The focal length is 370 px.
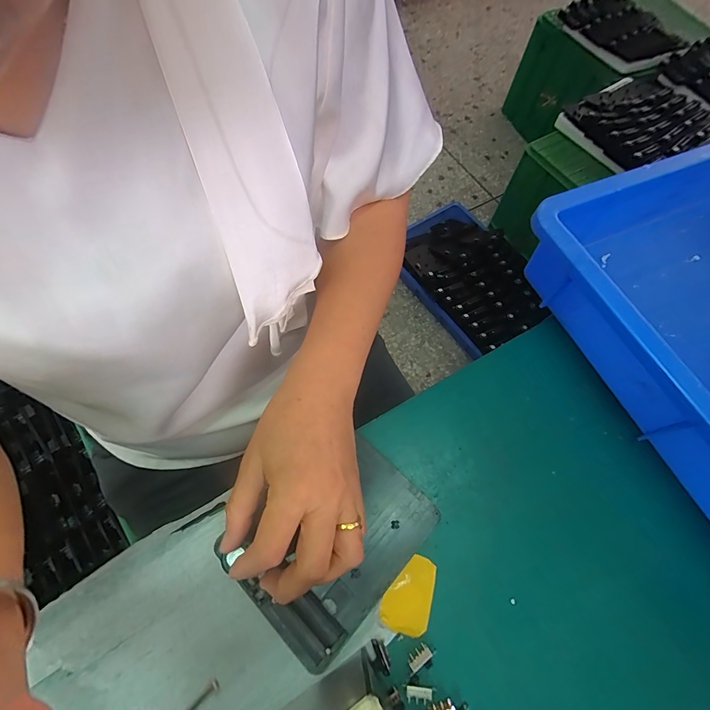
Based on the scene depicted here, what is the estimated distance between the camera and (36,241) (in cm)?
16.5

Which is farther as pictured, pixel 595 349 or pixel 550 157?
pixel 550 157

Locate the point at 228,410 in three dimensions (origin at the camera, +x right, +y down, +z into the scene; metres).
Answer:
(-0.127, 0.055, 0.364)

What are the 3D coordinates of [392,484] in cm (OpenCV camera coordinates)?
(2.9, 10.2, 28.6)

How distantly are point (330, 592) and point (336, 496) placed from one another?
8.7 centimetres

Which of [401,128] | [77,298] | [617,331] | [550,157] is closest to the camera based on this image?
[77,298]

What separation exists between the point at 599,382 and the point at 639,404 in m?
0.042

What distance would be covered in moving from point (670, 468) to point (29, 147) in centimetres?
44.9

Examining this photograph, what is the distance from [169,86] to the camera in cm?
15.8

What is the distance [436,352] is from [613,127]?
80.5cm

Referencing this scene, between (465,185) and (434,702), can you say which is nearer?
(434,702)

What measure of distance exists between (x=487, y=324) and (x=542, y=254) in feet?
2.608

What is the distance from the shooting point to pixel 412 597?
0.842ft

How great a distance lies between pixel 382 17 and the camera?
228 mm

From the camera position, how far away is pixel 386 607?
253 mm

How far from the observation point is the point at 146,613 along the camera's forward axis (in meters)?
0.248

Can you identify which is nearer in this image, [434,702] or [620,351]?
[434,702]

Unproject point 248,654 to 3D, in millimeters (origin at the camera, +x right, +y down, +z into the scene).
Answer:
(-70, 197, 241)

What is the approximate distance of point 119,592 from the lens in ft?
0.825

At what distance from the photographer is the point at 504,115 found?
1.733 meters

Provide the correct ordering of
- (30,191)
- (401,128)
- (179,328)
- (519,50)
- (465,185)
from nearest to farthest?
(30,191)
(179,328)
(401,128)
(465,185)
(519,50)

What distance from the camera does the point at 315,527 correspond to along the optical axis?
221 mm

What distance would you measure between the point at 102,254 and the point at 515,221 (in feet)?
4.327
